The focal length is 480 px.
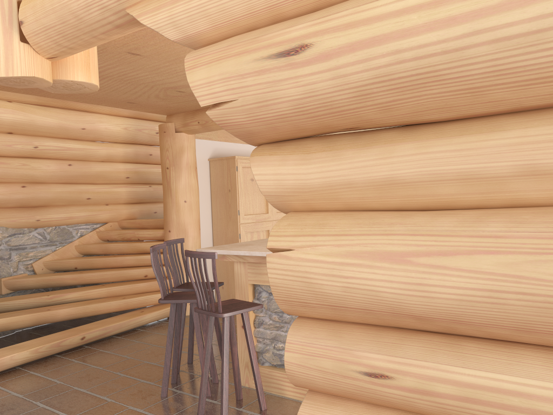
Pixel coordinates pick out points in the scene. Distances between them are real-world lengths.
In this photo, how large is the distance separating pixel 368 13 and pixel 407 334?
1.17 m

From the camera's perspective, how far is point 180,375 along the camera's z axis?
4.71m

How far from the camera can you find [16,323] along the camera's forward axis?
18.2 feet

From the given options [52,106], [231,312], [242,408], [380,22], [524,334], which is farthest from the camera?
[52,106]

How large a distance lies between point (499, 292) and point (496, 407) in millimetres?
374

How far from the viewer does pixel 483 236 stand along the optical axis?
60.1 inches

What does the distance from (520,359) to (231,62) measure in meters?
1.55

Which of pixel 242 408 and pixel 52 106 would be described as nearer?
pixel 242 408

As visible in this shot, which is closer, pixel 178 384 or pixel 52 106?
pixel 178 384

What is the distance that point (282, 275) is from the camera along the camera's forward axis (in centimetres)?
195

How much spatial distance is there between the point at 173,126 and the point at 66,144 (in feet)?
5.35

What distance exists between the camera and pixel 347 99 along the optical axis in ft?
5.82

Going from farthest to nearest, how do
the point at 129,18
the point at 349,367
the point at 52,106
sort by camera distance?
the point at 52,106, the point at 129,18, the point at 349,367

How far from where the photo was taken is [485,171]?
1.59m

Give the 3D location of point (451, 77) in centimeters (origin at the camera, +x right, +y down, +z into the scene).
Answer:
(57, -42, 155)

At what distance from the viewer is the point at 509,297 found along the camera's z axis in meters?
1.45

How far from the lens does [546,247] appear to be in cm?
141

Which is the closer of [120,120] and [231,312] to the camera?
[231,312]

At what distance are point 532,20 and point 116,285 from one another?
253 inches

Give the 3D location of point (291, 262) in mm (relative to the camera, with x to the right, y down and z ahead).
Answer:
(59, 220, 1907)

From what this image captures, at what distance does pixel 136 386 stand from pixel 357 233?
3.49 metres

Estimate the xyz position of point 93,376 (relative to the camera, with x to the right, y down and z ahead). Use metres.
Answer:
(-1.82, 1.69, 4.77)

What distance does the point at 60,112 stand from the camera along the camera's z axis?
7.15 meters
